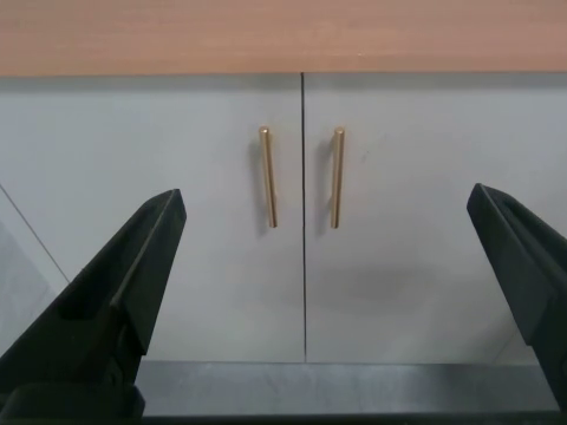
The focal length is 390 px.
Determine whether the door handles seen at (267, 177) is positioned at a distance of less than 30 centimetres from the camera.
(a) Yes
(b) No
b

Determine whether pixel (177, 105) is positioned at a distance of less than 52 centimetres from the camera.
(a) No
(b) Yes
b

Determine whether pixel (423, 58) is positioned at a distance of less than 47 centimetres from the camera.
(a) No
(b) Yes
b

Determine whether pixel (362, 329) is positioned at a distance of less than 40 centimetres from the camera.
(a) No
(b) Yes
a

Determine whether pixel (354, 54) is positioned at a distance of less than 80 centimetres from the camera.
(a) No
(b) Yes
b

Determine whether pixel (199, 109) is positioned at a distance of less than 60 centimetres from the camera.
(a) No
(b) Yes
b

